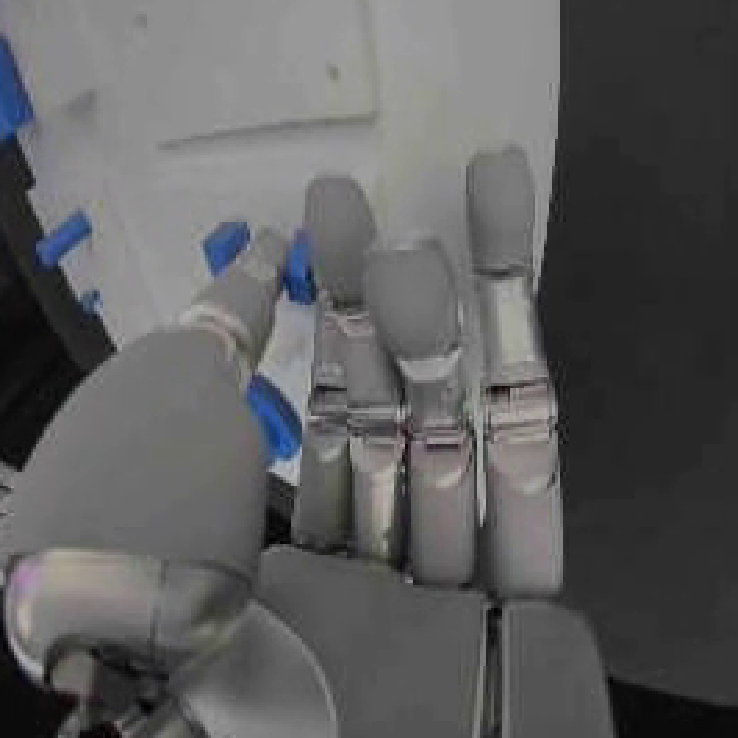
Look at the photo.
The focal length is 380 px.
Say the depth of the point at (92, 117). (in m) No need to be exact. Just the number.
0.15

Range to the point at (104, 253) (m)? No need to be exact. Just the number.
0.21

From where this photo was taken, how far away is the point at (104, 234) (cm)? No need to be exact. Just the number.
19

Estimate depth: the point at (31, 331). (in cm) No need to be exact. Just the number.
97

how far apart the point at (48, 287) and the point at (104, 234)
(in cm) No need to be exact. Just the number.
35

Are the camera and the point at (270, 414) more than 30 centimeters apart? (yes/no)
No.

